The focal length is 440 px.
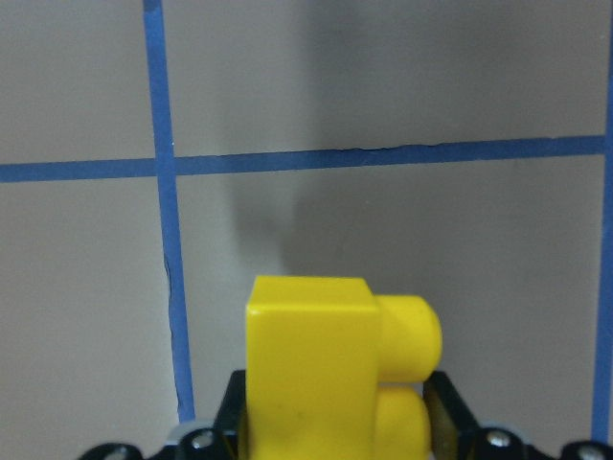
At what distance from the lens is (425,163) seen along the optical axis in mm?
237

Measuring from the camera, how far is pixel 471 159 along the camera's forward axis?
23.6cm

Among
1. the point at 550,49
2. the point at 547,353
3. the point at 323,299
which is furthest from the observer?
the point at 547,353

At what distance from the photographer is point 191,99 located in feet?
0.78

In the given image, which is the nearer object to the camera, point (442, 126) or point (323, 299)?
point (323, 299)

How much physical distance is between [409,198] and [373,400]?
13.2 centimetres

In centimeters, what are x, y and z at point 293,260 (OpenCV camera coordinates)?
(-0.9, 1.6, 24.6)

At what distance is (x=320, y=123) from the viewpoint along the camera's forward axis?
236 mm

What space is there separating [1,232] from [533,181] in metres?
0.29

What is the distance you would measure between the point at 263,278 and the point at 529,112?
0.17 meters

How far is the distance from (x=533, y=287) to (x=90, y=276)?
0.811 feet

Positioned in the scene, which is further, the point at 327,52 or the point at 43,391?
the point at 43,391

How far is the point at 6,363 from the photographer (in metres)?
0.26

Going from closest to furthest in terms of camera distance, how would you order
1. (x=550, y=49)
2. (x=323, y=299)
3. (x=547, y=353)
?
(x=323, y=299)
(x=550, y=49)
(x=547, y=353)

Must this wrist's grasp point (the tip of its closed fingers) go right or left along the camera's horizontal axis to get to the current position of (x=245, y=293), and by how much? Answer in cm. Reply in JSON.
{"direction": "left", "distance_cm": 4.8}

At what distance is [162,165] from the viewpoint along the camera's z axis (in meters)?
0.24

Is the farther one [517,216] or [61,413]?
[61,413]

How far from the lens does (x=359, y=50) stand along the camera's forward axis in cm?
23.0

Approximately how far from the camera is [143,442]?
26.5 cm

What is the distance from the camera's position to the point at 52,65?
0.775ft

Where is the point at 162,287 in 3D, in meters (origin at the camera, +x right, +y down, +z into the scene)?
(-0.083, 0.032, 0.251)

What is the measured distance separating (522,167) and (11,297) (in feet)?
0.96

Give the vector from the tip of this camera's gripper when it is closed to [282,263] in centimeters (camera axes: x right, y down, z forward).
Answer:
(-2.7, -4.0, 8.6)

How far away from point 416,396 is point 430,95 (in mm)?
155

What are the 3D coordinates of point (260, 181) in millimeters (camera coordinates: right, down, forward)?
(-27, -27, 241)

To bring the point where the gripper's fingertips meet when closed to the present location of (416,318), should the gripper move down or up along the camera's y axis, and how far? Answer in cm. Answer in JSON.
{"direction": "up", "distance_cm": 3.0}

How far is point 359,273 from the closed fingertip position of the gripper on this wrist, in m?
0.09
